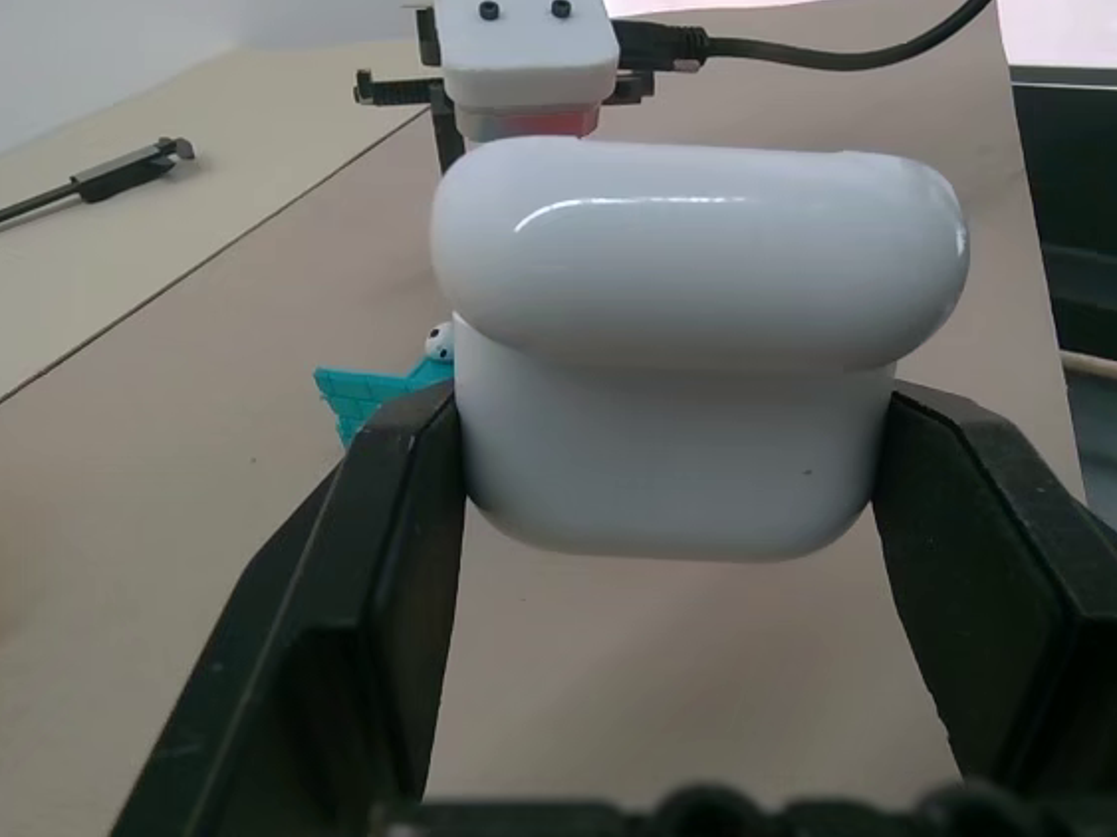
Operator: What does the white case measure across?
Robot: 46mm
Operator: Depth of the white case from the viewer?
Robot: 76mm
